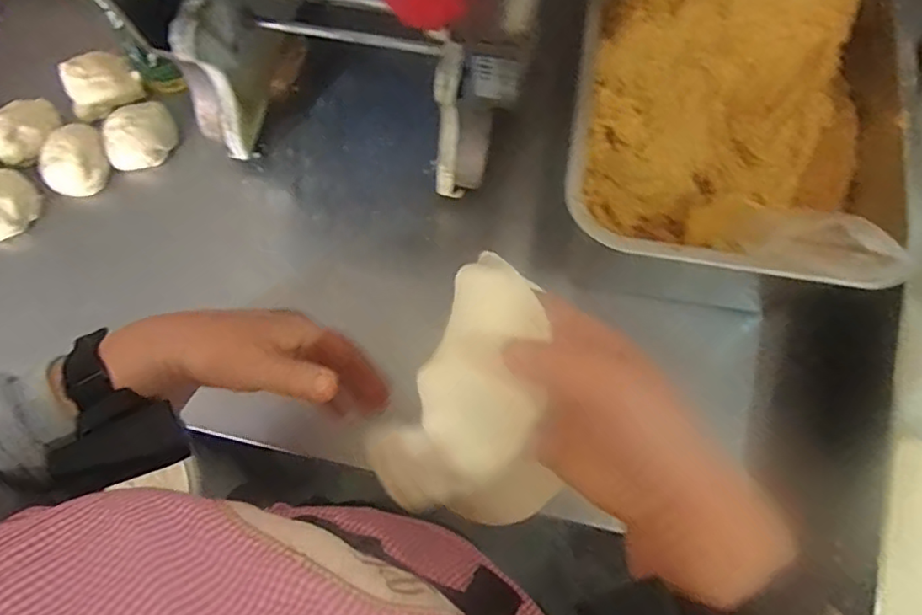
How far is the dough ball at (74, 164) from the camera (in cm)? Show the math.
Edge pixels: (74, 123), (74, 197)
Actual size ≈ 7.9 cm
Size in pixels = 197 - 123 = 74 px
Focal length ≈ 600 px
Distance = focal length × actual size / size in pixels = 600 × 7.9 / 74 = 64.1 cm
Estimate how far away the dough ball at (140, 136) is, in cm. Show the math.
Edge pixels: (101, 135), (179, 135)
Actual size ≈ 8.3 cm
Size in pixels = 179 - 101 = 78 px
Distance = focal length × actual size / size in pixels = 600 × 8.3 / 78 = 63.8 cm
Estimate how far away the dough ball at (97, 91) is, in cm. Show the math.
Edge pixels: (72, 107), (139, 77)
Actual size ≈ 7.9 cm
Size in pixels = √((139 - 72)² + (107 - 77)²) = 73 px
Distance = focal length × actual size / size in pixels = 600 × 7.9 / 73 = 64.9 cm
